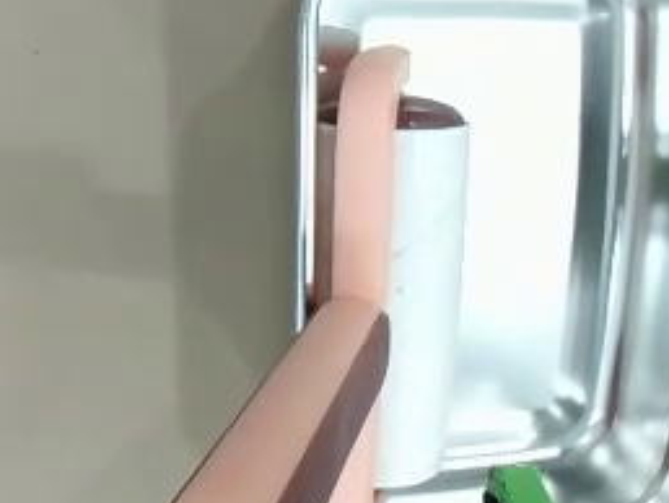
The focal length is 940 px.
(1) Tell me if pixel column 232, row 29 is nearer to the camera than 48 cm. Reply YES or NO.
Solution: YES
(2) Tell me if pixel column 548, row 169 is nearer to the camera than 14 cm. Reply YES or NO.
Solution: NO
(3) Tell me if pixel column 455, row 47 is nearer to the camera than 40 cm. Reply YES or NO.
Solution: YES
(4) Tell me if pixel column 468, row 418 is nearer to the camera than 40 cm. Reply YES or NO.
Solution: YES
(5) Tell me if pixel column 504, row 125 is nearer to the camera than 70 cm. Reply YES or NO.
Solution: YES
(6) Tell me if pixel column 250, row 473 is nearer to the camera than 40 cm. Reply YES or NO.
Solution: YES
